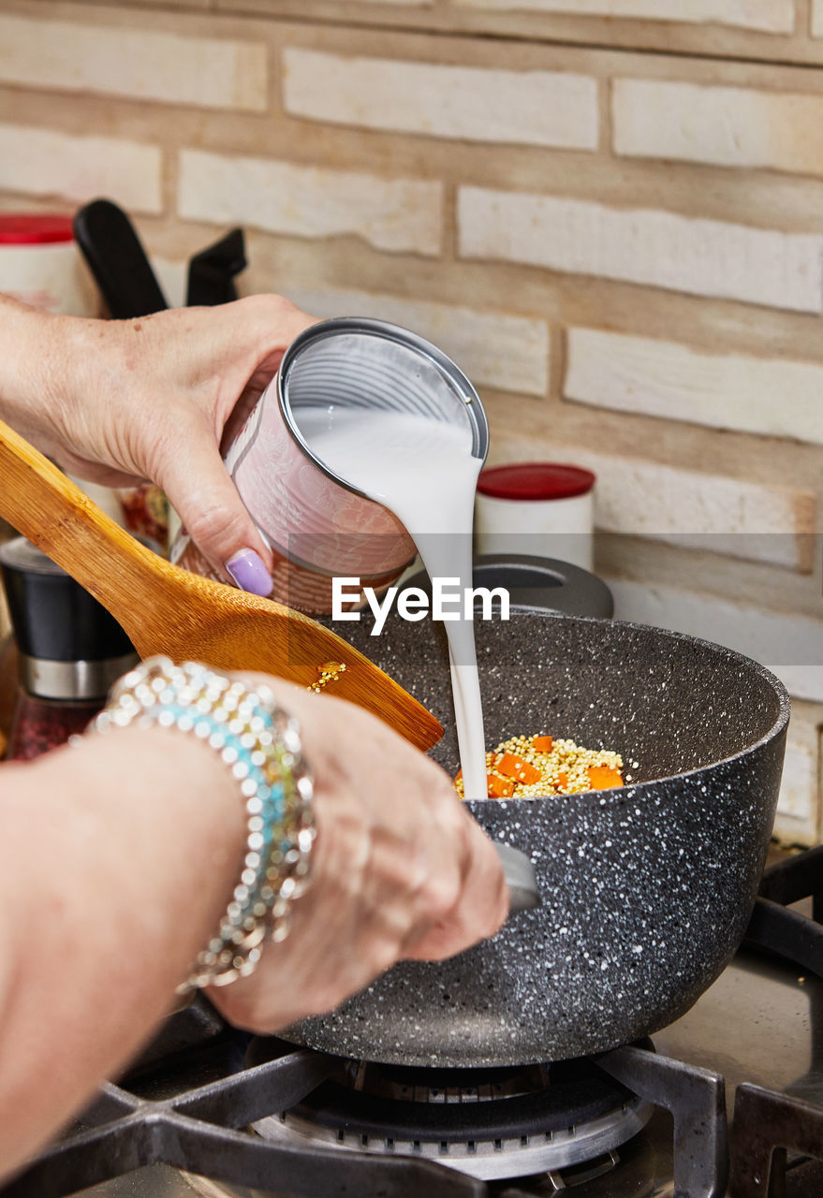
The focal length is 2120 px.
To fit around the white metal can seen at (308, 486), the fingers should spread 3.4 inches.
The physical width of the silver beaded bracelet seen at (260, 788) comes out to 2.7 inches.
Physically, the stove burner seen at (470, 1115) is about 5.1 inches in length.
